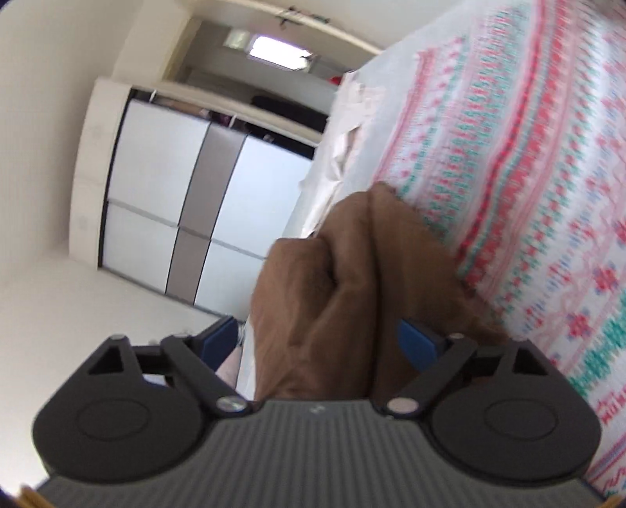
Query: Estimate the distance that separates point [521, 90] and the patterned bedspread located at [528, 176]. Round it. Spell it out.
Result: ten centimetres
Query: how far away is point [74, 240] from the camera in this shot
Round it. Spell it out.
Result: two hundred seven centimetres
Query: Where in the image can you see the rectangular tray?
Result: not in frame
